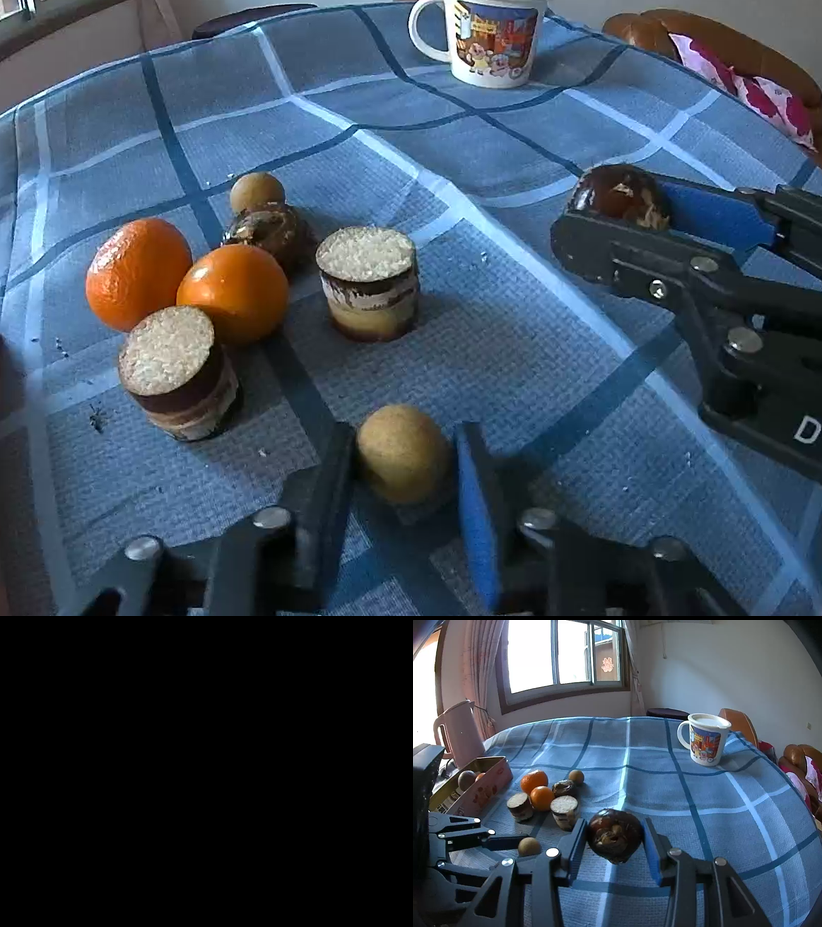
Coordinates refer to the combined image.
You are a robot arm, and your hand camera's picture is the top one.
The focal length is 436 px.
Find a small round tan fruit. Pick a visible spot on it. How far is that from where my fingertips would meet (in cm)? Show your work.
Where the fingertips would meet: at (398, 436), depth ~ 13.1 cm
Small round tan fruit: at (403, 463), depth ~ 10.3 cm
Forward = object depth - fingertip depth = 10.3 - 13.1 = -2.8 cm
Right of the fingertips ~ 0.1 cm
Down from the fingertips ~ 0.0 cm
Straight-line distance = sqrt(forward**2 + right**2 + down**2) = sqrt((-2.8)**2 + 0.1**2 + 0.0**2) = 2.8 cm
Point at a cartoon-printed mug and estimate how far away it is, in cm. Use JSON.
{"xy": [492, 27], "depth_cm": 28.5}
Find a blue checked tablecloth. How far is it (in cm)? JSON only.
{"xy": [467, 134], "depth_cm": 26.4}
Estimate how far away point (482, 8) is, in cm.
27.1
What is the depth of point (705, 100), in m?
0.256
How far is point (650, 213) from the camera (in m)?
0.111
